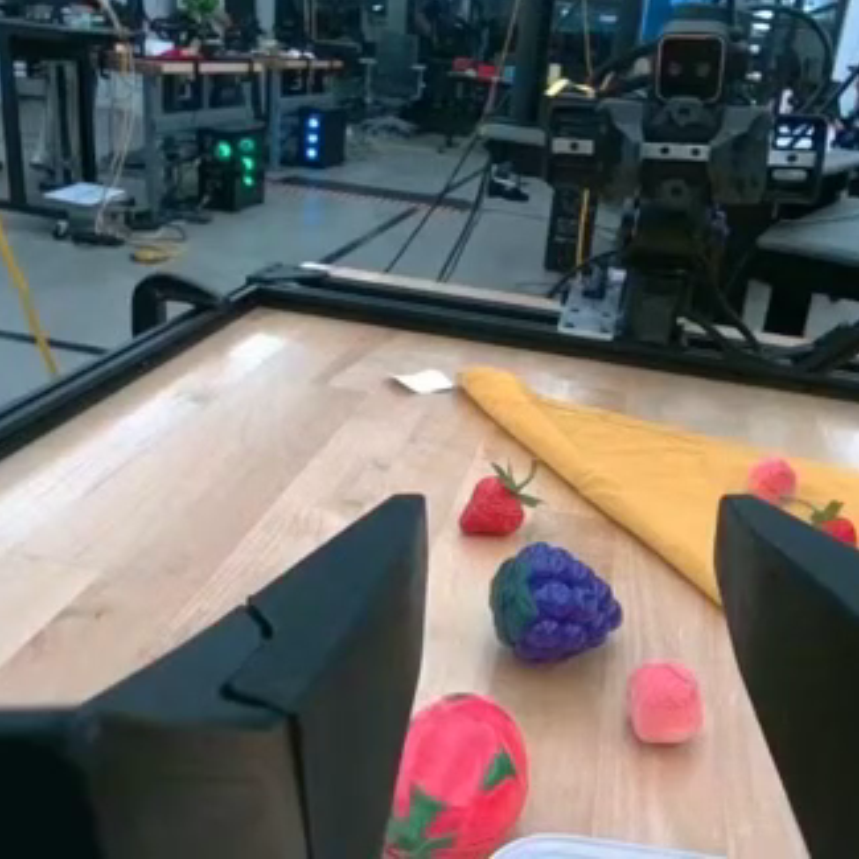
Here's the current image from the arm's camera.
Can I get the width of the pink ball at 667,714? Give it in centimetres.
The pink ball at 667,714: about 2.7 centimetres.

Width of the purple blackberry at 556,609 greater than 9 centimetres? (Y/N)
N

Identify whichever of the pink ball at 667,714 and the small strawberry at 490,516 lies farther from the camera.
It's the small strawberry.

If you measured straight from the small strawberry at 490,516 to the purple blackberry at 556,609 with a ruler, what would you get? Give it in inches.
Roughly 4.5 inches in a straight line.

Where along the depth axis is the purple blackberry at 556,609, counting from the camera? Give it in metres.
About 0.353 metres.

